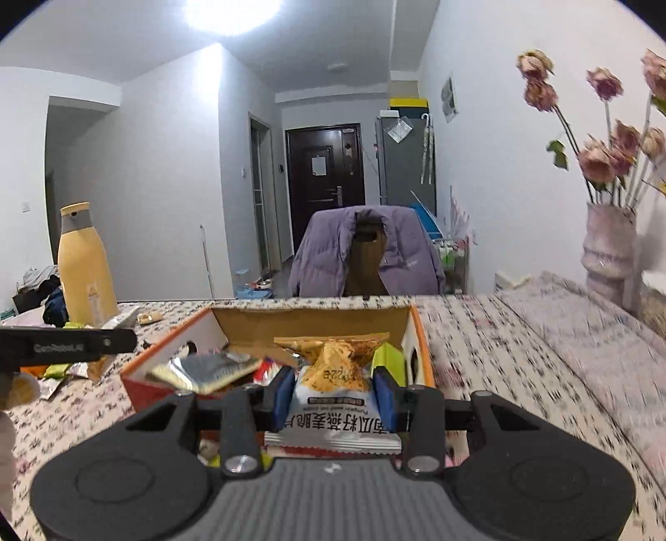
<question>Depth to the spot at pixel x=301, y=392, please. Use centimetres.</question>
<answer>The camera is 11.7 cm from the spot at pixel x=301, y=392.</answer>
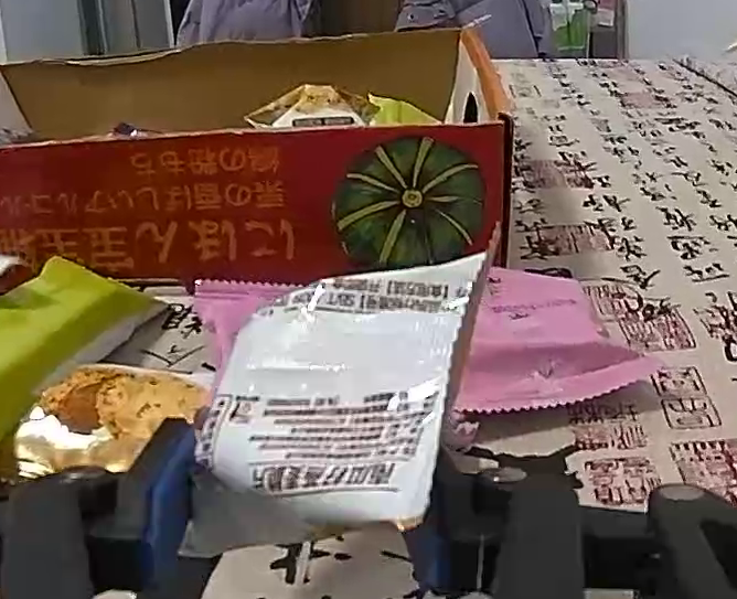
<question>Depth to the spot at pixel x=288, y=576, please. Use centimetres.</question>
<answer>The camera is 19.6 cm from the spot at pixel x=288, y=576.</answer>
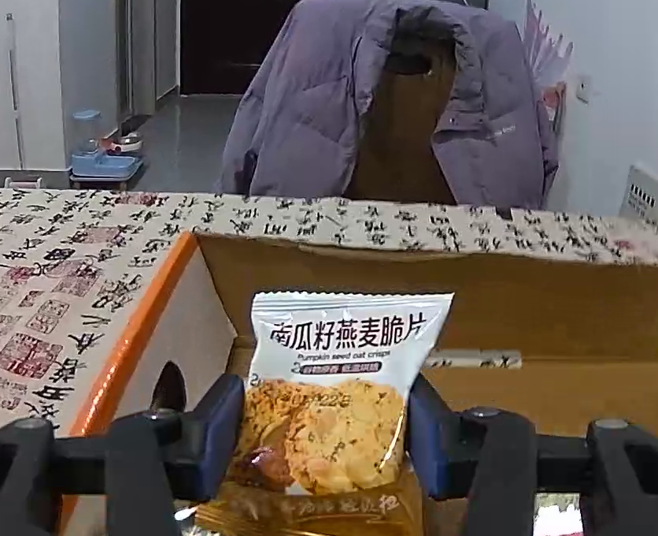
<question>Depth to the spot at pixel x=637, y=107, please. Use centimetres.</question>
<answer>The camera is 136.3 cm from the spot at pixel x=637, y=107.</answer>
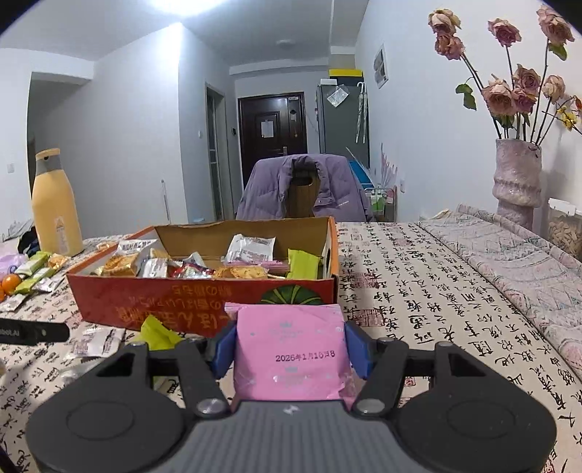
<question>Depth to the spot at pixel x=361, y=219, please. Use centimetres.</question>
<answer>The camera is 118.1 cm from the spot at pixel x=361, y=219.</answer>
